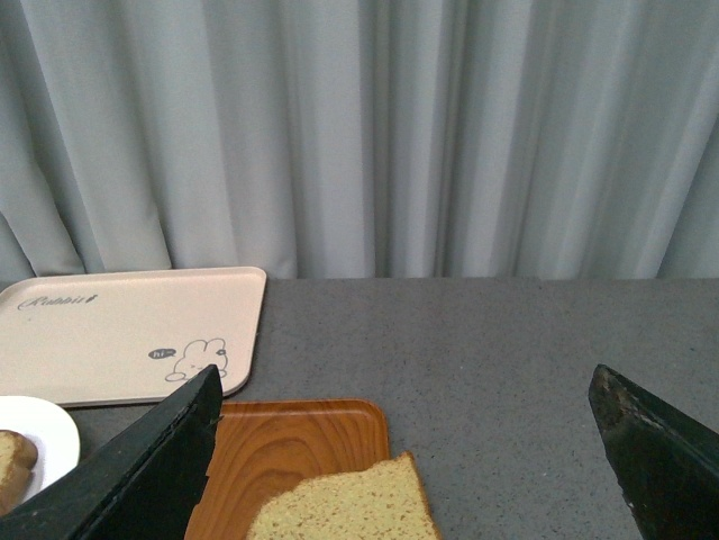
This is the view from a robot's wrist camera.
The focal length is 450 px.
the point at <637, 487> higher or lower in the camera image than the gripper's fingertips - lower
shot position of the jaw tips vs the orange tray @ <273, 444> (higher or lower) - higher
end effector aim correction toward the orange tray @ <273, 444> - left: 91 millimetres, down: 282 millimetres
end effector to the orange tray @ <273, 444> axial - 210 millimetres
